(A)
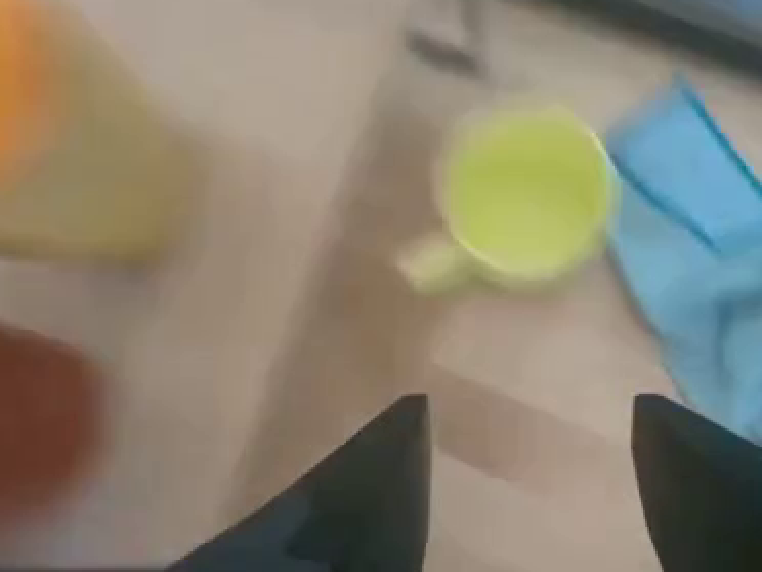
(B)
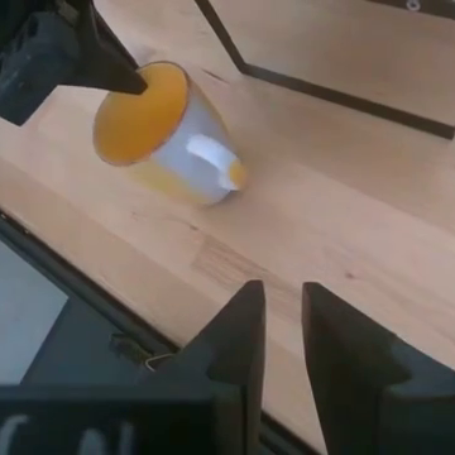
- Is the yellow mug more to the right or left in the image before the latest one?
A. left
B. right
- B. right
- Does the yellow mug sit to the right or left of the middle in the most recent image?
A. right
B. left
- B. left
